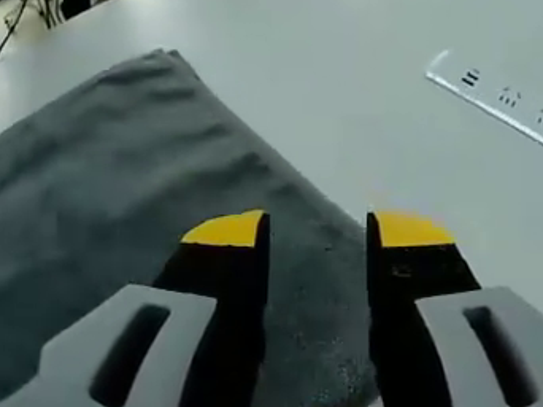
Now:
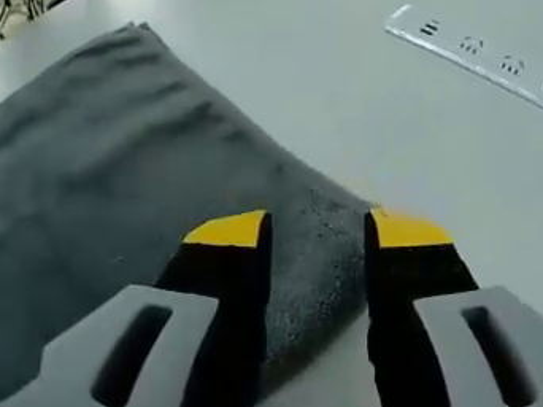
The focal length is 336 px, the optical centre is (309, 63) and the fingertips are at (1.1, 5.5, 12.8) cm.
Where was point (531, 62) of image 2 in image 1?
out of view
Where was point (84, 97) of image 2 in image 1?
[110, 129]
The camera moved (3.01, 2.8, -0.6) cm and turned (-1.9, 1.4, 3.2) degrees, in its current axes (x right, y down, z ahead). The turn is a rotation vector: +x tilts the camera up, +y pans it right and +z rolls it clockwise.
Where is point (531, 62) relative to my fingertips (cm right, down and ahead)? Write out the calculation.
Same point in image 1: out of view, so can't triangulate
Estimated depth ~ 25.0 cm
Right of the camera ~ 19.6 cm
Down from the camera ~ -0.1 cm
From the fingertips = (right, down, depth) - fingertips = (19.6, -0.1, 25.0) - (1.1, 5.5, 12.8) = (18.5, -5.6, 12.2) cm
If I closed now, would that point be between the fingertips? no
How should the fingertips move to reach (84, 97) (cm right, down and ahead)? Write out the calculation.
Same point in image 1: (110, 129)
Lens distortion: too large to triangulate
Estimated depth ~ 26.1 cm
Right of the camera ~ -20.9 cm
Down from the camera ~ 3.2 cm
From the fingertips = (right, down, depth) - fingertips = (-20.9, 3.2, 26.1) - (1.1, 5.5, 12.8) = (-22.0, -2.3, 13.3) cm
If I closed now, would that point be between the fingertips? no
